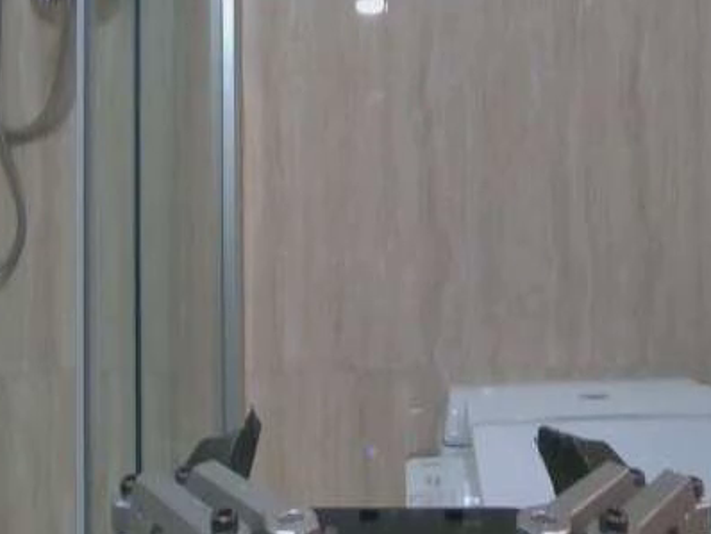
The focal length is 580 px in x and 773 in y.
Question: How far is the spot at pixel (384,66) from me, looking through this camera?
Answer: Roughly 1117 millimeters.

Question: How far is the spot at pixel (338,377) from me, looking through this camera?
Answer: Roughly 1076 millimeters.

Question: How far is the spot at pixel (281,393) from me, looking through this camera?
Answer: Roughly 1080 millimeters.

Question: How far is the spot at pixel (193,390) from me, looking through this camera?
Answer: Roughly 1005 millimeters.

